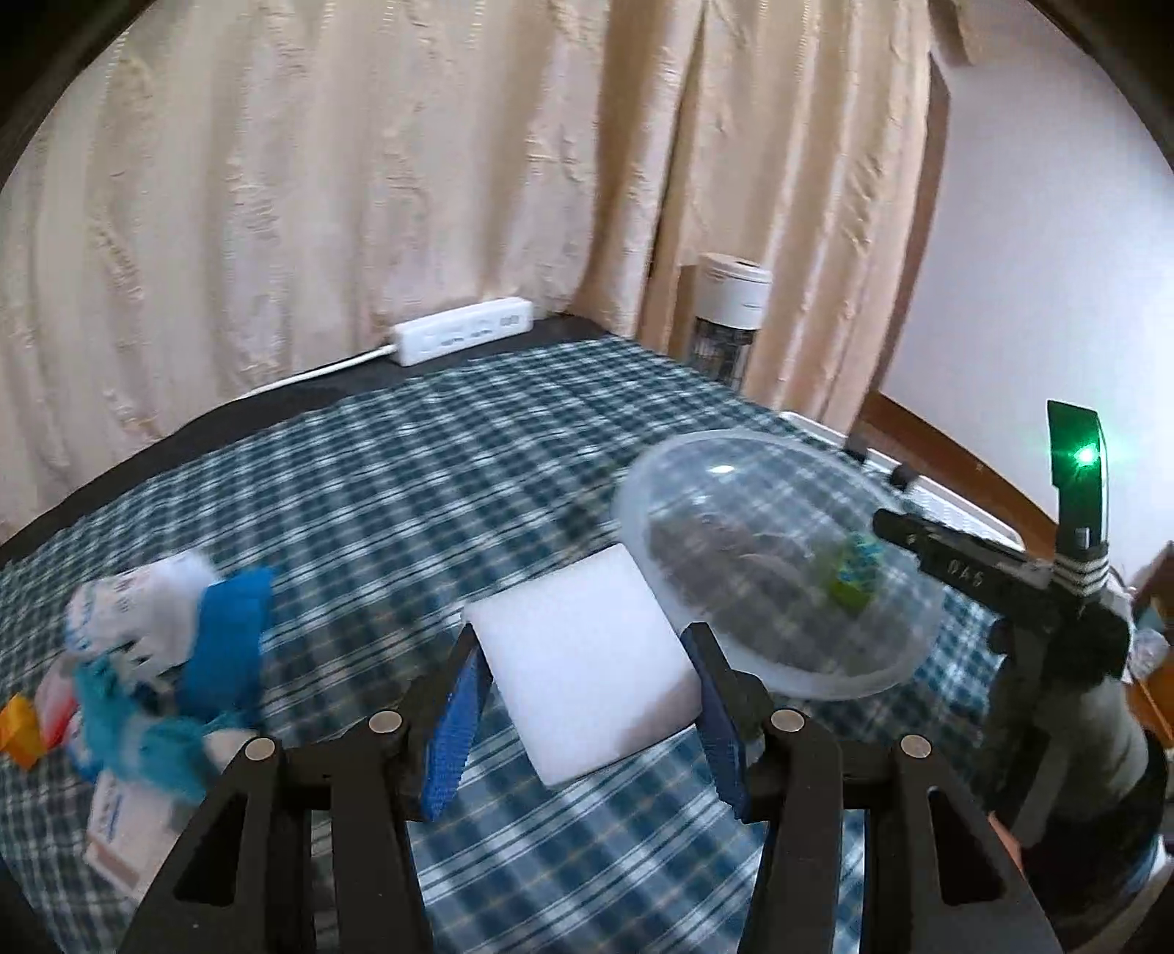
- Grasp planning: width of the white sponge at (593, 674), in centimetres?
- about 4.2 centimetres
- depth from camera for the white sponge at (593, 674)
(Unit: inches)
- about 3.8 inches
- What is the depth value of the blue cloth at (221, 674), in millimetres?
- about 160 millimetres
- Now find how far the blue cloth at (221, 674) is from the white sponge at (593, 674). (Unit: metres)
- about 0.202 metres
